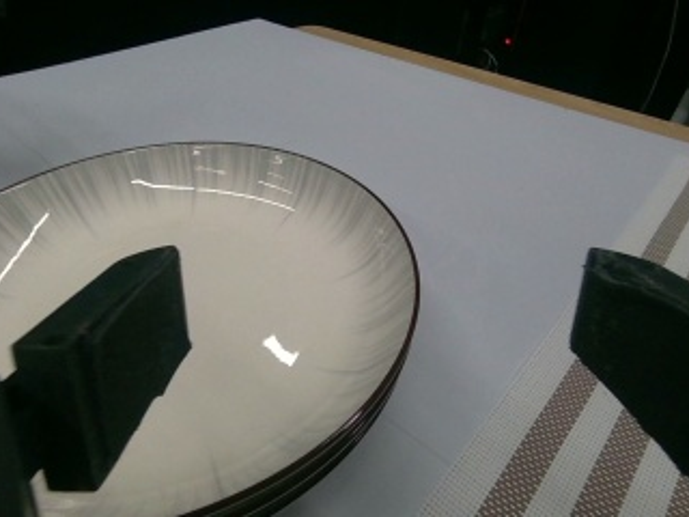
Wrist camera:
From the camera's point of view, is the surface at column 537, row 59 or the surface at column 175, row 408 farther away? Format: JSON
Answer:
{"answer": "surface at column 537, row 59"}
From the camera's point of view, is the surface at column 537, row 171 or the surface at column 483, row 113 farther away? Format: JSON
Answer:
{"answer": "surface at column 483, row 113"}
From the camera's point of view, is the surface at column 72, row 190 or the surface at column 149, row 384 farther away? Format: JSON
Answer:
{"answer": "surface at column 72, row 190"}
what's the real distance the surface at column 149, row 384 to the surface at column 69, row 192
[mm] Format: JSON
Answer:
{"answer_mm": 175}
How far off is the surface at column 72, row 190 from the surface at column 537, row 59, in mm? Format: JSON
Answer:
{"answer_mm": 1815}
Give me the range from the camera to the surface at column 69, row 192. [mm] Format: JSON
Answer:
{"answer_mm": 217}
